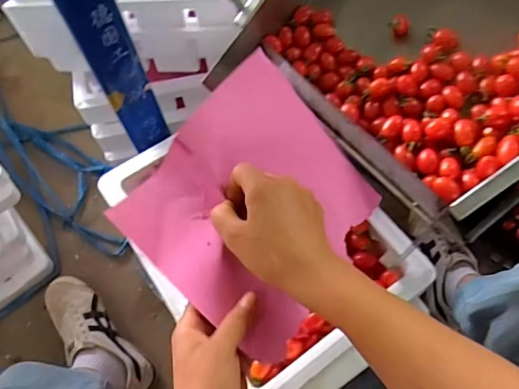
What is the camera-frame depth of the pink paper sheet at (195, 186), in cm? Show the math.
Edges: (126, 197), (284, 356)
Physical size parallel to the image plane ≈ 21.4 cm
Size in the image = √((284 - 126)² + (356 - 197)²) = 224 px
Focal length ≈ 470 px
Distance from the camera = focal length × physical size / size in the image = 470 × 21.4 / 224 = 44.9 cm
